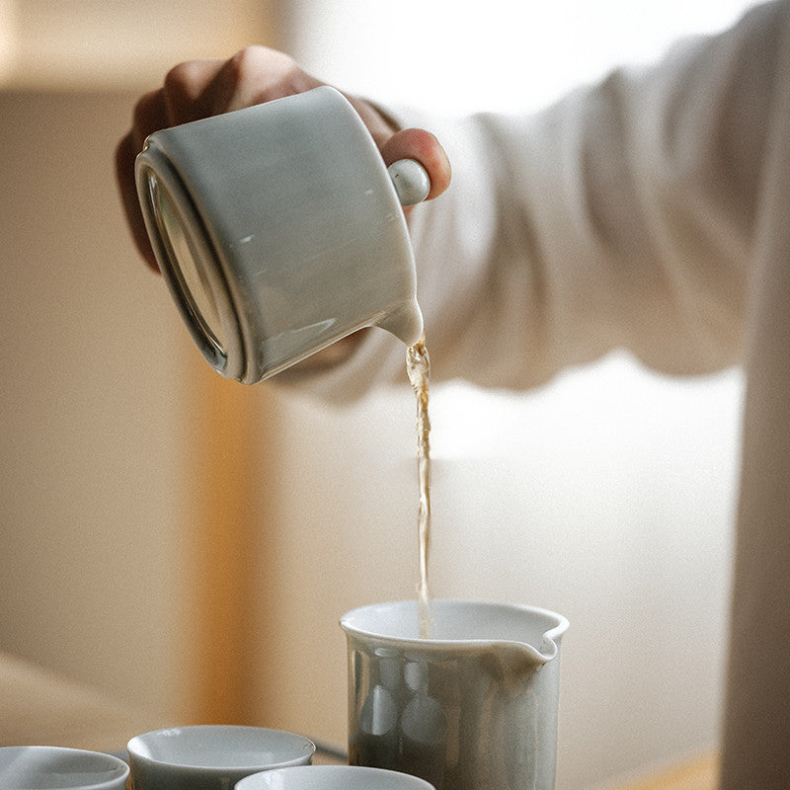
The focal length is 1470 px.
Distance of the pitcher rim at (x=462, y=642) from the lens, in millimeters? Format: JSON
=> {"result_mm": 491}
